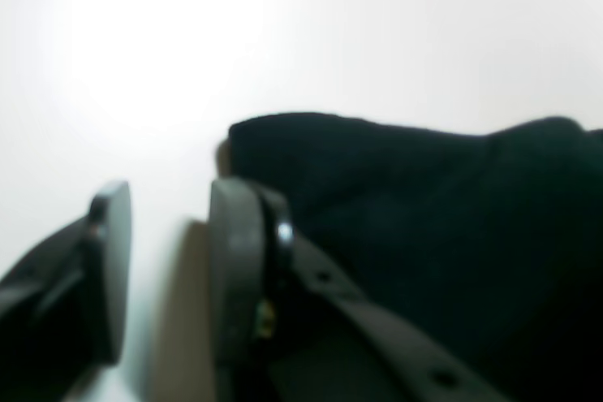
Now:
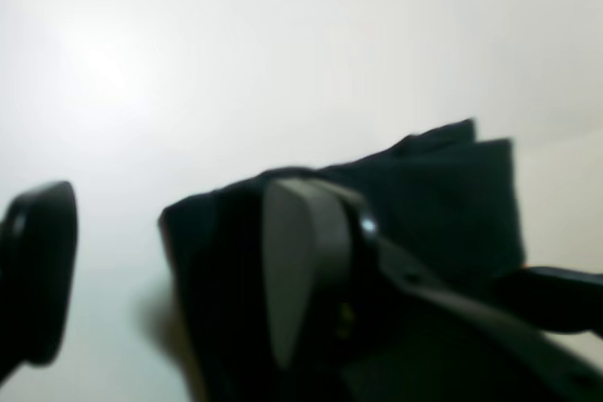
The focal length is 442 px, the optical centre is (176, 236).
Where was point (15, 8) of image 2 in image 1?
out of view
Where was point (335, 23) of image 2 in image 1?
out of view
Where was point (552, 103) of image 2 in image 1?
out of view
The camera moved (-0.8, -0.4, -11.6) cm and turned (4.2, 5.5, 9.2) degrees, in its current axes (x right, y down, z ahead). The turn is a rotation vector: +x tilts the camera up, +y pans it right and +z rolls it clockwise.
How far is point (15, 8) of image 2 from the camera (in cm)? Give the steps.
In image 1: out of view, so can't triangulate
Depth by eye ≈ 22.9 cm
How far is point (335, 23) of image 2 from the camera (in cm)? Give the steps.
In image 1: out of view, so can't triangulate
Depth by eye ≈ 29.3 cm
